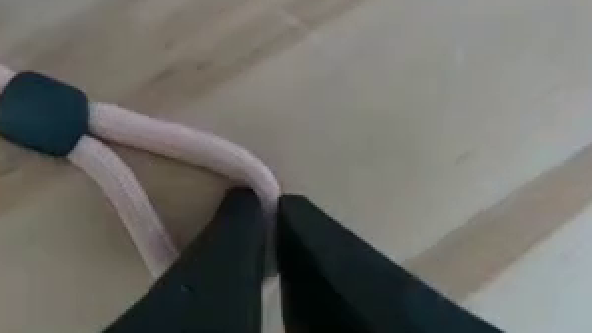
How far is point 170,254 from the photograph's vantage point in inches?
3.85

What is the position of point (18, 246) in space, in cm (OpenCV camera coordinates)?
(-4.1, 1.2, 9.2)

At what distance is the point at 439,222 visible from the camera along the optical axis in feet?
0.361

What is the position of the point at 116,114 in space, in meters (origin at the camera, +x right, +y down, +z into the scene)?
(-0.026, -0.008, 0.091)

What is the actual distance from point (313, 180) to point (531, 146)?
3.8 cm

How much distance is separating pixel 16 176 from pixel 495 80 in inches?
3.01

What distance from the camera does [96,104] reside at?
91 mm

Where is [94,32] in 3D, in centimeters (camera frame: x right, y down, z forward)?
(-2.9, -1.9, 8.9)

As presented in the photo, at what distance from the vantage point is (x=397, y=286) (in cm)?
7.6

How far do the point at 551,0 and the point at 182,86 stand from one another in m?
0.062

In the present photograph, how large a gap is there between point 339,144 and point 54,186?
0.144 feet

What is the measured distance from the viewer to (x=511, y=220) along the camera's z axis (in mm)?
114

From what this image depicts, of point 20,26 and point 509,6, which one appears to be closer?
point 20,26

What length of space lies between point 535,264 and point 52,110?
8.3 cm

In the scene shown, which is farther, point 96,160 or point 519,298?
point 519,298

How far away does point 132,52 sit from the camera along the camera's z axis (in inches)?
3.58

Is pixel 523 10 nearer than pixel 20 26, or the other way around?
pixel 20 26

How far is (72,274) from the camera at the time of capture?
0.095 m

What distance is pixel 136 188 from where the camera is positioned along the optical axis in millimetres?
94

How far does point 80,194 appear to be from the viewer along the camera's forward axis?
3.66 inches
